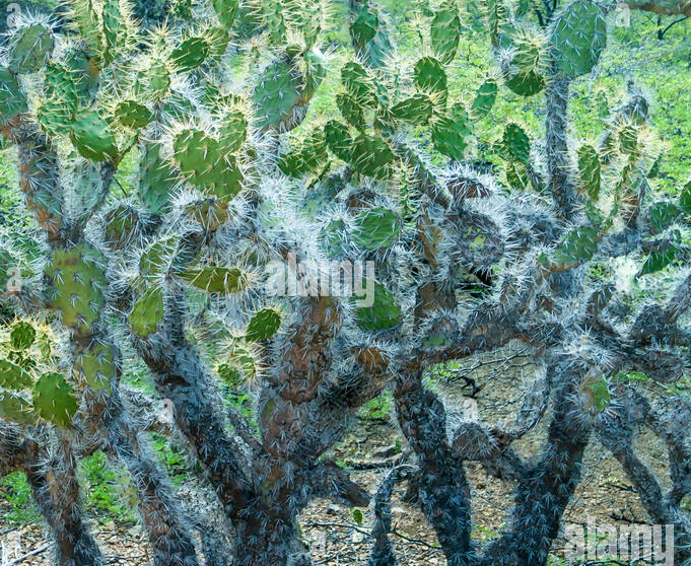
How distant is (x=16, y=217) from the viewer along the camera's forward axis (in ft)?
21.3

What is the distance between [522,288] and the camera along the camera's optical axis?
10.4 ft

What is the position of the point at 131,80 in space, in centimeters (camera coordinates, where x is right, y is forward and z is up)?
(-65, 304, 61)

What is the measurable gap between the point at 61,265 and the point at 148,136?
57 cm

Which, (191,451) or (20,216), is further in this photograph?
(20,216)

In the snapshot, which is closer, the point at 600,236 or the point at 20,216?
the point at 600,236

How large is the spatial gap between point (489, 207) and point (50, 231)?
4.83 ft

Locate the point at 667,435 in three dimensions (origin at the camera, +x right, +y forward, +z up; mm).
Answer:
(1058, 3291, -504)

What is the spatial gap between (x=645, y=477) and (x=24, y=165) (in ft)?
7.66

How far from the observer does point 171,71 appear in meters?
2.85

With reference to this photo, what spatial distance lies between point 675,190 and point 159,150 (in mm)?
4232

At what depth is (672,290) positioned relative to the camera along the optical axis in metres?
3.25

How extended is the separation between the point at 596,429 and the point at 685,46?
9774 mm

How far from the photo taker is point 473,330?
10.5ft

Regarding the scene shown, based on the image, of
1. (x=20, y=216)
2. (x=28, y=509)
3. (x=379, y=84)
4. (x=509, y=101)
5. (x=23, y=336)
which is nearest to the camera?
(x=23, y=336)

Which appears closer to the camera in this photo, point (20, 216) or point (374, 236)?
point (374, 236)

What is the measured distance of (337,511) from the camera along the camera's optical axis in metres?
5.24

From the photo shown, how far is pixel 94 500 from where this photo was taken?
524 cm

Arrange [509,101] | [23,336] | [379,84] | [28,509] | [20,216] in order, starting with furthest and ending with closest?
[509,101], [20,216], [28,509], [379,84], [23,336]

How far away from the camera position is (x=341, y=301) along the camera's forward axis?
2919 mm

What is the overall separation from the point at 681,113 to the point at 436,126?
4950 mm

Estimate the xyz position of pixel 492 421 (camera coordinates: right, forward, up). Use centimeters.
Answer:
(79, 537, -75)

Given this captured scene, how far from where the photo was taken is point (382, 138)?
3093 mm
